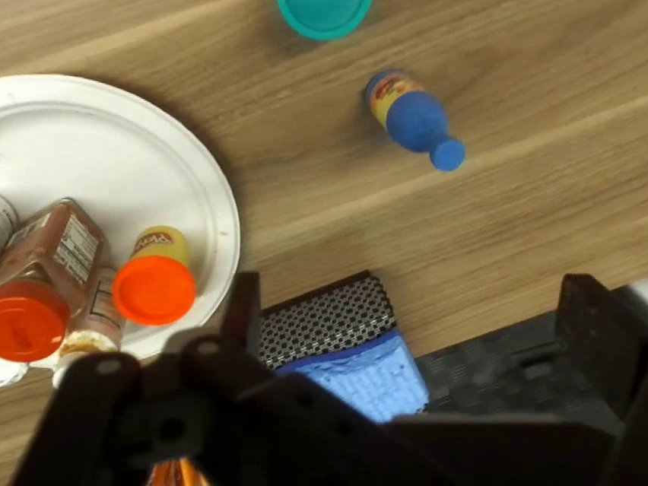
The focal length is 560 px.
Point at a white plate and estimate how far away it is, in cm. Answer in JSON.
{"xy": [41, 138], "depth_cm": 34.8}
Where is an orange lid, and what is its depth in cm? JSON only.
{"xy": [24, 313], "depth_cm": 28.5}
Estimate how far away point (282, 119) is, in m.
0.369
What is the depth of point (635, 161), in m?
0.427
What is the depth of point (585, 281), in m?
0.149
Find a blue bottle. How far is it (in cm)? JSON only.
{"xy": [406, 108], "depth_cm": 30.8}
